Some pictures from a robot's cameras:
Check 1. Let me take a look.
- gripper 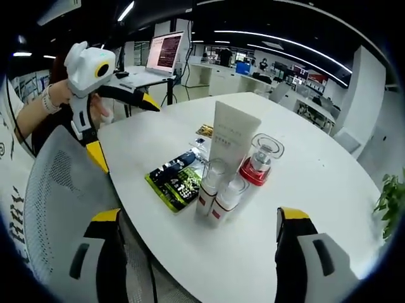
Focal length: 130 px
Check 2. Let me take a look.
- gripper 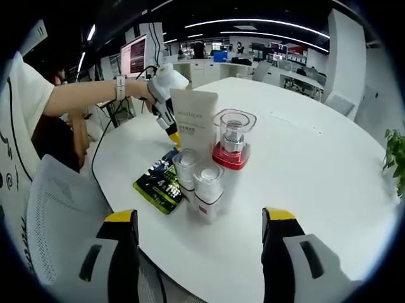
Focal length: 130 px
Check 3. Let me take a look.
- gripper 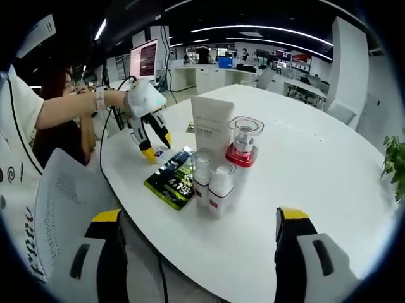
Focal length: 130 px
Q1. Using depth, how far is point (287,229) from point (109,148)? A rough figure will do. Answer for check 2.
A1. 49 centimetres

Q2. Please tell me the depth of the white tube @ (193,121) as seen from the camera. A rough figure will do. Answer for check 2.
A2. 14 centimetres

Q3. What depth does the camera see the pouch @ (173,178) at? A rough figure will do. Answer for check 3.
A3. 29 centimetres

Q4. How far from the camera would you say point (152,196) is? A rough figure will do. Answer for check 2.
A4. 24 centimetres

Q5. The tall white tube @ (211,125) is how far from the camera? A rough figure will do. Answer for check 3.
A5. 17 centimetres

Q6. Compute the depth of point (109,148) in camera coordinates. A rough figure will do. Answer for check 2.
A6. 38 centimetres

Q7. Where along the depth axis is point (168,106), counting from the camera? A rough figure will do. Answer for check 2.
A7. 34 centimetres

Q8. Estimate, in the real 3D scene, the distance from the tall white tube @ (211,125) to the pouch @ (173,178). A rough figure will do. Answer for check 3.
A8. 18 centimetres

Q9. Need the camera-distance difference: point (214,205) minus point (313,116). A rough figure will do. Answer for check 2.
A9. -32 centimetres

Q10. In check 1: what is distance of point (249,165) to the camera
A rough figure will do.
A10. 16 centimetres

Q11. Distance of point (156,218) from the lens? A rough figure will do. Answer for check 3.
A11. 22 centimetres

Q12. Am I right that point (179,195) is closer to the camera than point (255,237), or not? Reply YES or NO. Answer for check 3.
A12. NO

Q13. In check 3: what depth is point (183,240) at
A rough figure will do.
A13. 19 centimetres

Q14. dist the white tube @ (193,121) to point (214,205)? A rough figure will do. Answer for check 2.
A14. 10 centimetres

